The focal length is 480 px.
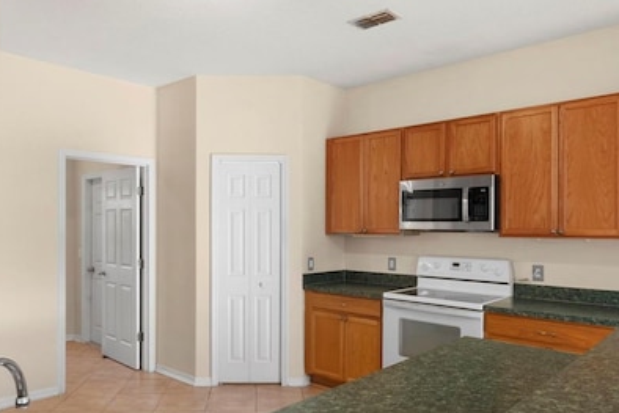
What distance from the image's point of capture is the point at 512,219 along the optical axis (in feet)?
11.4

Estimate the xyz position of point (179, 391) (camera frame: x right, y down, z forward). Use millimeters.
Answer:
(-1104, 1574, 3943)

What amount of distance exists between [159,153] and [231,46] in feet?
4.76

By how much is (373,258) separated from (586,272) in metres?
1.68

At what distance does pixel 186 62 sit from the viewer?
153 inches

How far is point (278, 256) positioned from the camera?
4227mm

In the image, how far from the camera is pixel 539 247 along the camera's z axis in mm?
3656

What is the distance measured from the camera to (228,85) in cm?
423

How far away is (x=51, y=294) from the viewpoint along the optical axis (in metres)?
3.81

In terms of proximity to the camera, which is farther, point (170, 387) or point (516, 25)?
point (170, 387)

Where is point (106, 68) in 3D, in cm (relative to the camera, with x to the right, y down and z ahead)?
(-172, -115, 400)

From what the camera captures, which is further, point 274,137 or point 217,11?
point 274,137

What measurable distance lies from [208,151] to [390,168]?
61.3 inches

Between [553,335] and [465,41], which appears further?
[465,41]

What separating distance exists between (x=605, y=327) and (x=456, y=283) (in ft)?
4.00

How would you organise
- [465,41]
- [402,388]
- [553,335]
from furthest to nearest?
[465,41] > [553,335] > [402,388]

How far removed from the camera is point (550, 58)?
3.65 meters

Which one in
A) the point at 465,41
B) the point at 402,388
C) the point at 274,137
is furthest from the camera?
the point at 274,137

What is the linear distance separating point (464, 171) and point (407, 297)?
1024 millimetres

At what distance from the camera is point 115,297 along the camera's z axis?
15.7 feet

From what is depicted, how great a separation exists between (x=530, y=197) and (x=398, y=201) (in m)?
0.98

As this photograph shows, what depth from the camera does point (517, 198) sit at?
3.48 meters

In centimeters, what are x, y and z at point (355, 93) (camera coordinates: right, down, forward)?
(42, -105, 469)
